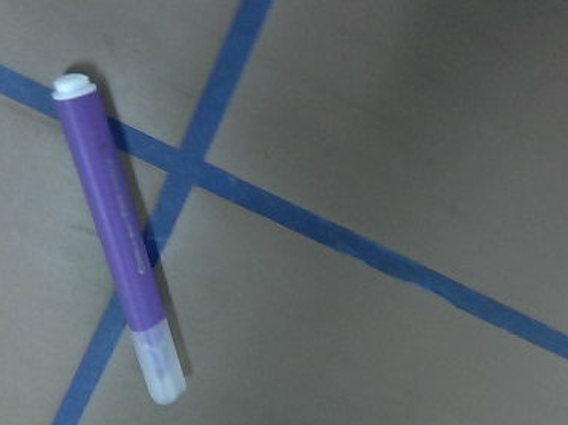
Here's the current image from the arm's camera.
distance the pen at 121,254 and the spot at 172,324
It comes to 4.0 centimeters.
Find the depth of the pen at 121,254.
About 27.2 centimeters.
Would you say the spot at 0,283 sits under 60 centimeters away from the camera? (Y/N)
Y
